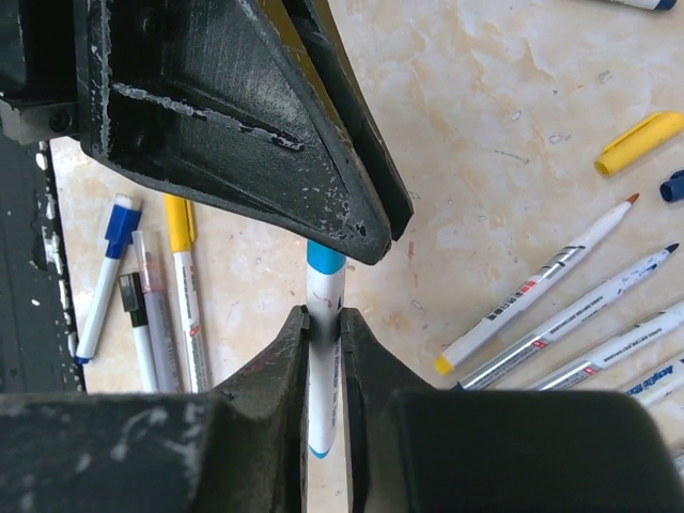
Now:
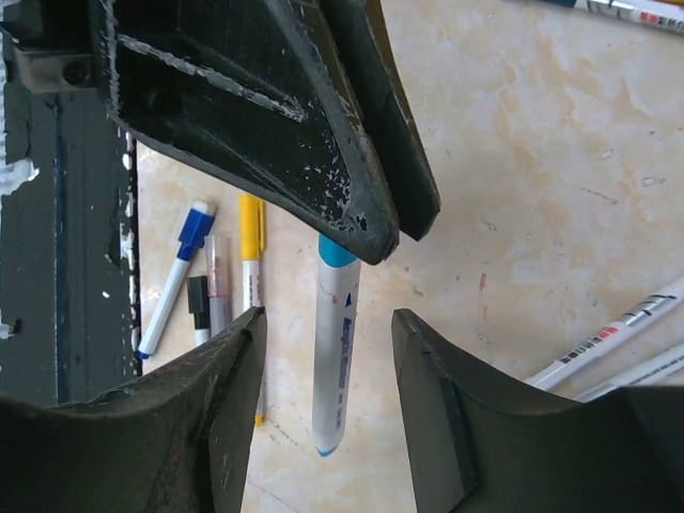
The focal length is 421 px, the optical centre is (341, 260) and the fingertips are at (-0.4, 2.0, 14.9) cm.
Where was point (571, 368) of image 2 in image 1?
[497, 323]
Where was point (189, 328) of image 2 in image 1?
[127, 327]
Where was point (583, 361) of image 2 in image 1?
[508, 316]
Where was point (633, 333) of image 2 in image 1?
[550, 285]
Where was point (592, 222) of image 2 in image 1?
[508, 183]
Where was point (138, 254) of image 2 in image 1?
[65, 257]
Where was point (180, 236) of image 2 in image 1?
[106, 234]
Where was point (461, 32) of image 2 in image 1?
[370, 3]
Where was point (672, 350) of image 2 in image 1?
[586, 296]
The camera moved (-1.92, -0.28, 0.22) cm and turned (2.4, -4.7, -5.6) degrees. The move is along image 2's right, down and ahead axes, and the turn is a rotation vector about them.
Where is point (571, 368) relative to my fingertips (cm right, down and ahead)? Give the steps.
In image 1: (497, 323)
Lens distortion: small
With the camera's turn undone = (497, 323) rotated by (-2.4, 4.7, 5.6) degrees = (531, 361)
Disparity in x = 531 − 571 = -40 px
Pixels from centre = 531 − 341 = 190 px
Depth = (focal length × move right − pixels from centre × move ahead) / disparity = (421 × (-1.92) − 190 × 0.22) / (-40) = (-808.32 − 41.8) / (-40) = -850.12 / (-40) = 21.3 cm
Right of the camera = (x − centre x) × depth / focal length = (571 − 341) × 21.3 / 421 = 11.6 cm
Down from the camera = (y − centre y) × depth / focal length = (368 − 260) × 21.3 / 421 = 5.5 cm
Offset = (right, down, depth) − fingertips = (11.6, 5.5, 21.3) − (-0.4, 2.0, 14.9) = (12.0, 3.5, 6.4) cm
Would closing now pinch that exact spot? no
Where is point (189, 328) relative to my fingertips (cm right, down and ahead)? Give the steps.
In image 1: (127, 327)
Lens distortion: small
With the camera's turn undone = (127, 327) rotated by (-2.4, 4.7, 5.6) degrees = (161, 323)
Disparity in x = 161 − 189 = -28 px
Pixels from centre = 161 − 341 = -180 px
Depth = (focal length × move right − pixels from centre × move ahead) / disparity = (421 × (-1.92) − (-180) × 0.22) / (-28) = (-808.32 − (-39.6)) / (-28) = -768.72 / (-28) = 27.5 cm
Right of the camera = (x − centre x) × depth / focal length = (189 − 341) × 27.5 / 421 = -9.9 cm
Down from the camera = (y − centre y) × depth / focal length = (328 − 260) × 27.5 / 421 = 4.4 cm
Offset = (right, down, depth) − fingertips = (-9.9, 4.4, 27.5) − (-0.4, 2.0, 14.9) = (-9.5, 2.4, 12.6) cm
Would closing now pinch that exact spot? no
